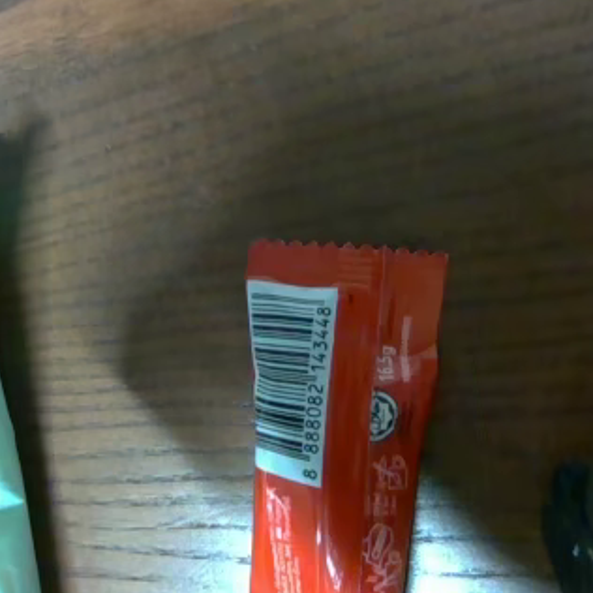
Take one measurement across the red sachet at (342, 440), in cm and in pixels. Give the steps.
Real span ~ 2.7 cm
Endpoints: (256, 440), (421, 440)
Span in pixels = 421 - 256 = 165 px
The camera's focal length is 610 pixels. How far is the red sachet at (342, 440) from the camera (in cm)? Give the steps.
Distance from the camera = focal length * real span / span in pixels = 610 * 2.7 / 165 = 10.0 cm
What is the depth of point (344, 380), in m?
0.098
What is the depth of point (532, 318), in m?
0.097
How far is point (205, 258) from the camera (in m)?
0.120
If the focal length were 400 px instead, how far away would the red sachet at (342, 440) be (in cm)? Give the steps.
Distance from the camera = focal length * real span / span in pixels = 400 * 2.7 / 165 = 6.5 cm
